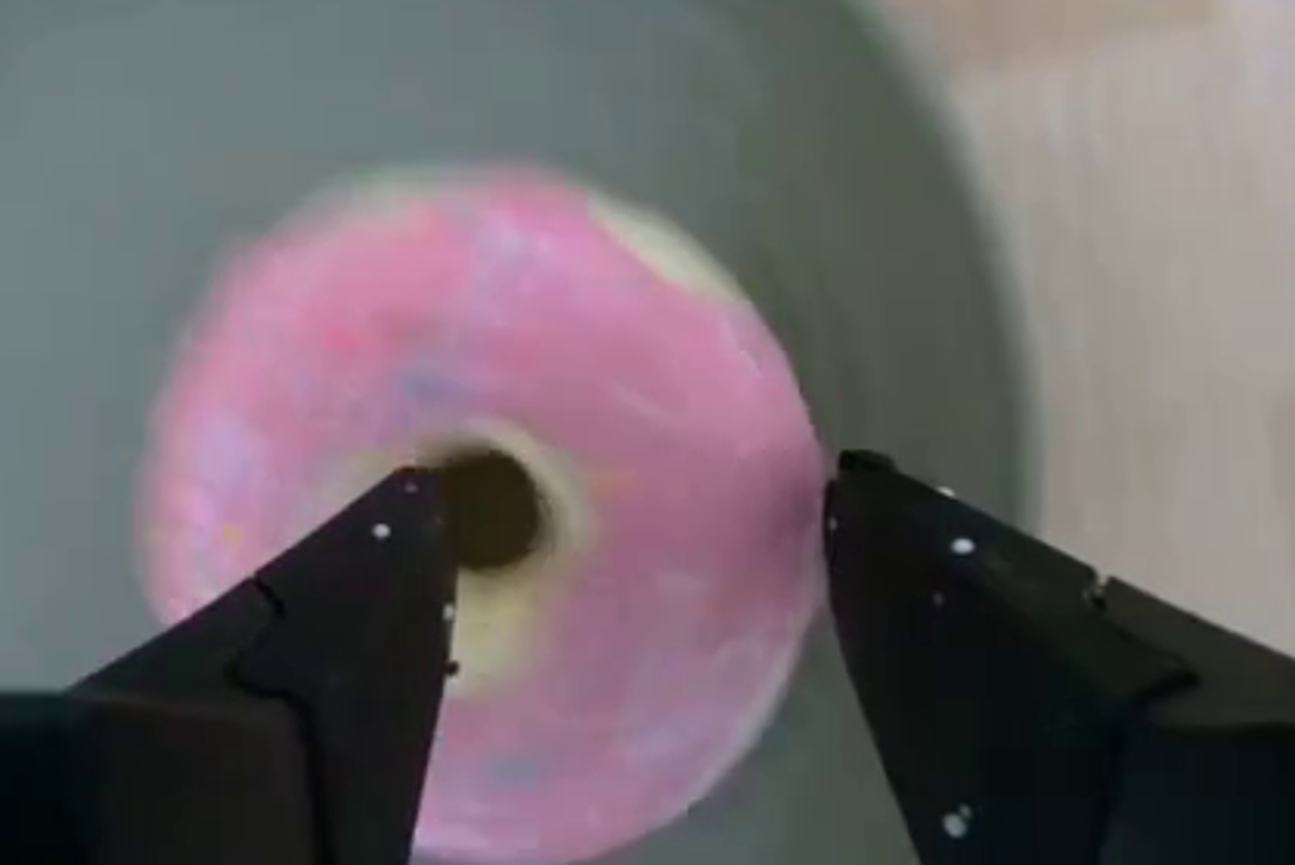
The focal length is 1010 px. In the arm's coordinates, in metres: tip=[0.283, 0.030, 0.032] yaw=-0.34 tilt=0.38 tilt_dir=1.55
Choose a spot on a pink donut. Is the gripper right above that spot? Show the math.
Pink donut: at (475, 500)
Where the gripper would land: (642, 479)
Offset right in the image ≈ -0.020 m
Offset up in the image ≈ -0.003 m
Image right, in the arm's axes = (cos(yaw), sin(yaw)) = (cos(-0.34), sin(-0.34)) = (0.943, -0.333)
Image up, in the arm's axes = (-sin(yaw), cos(yaw)) = (0.333, 0.943)
Move = offset right * image right + offset up * image up = -0.020 * (0.943, -0.333) + (-0.003) * (0.333, 0.943) = (-0.020, 0.004) m
New position = tip + move = (0.283, 0.030) + (-0.020, 0.004) = (0.263, 0.034) m
Length of the move = sqrt((-0.020)^2 + 0.004^2) = 0.02040 m
Lined up (within 0.02 m)? 0.02040 >= 0.02, so no
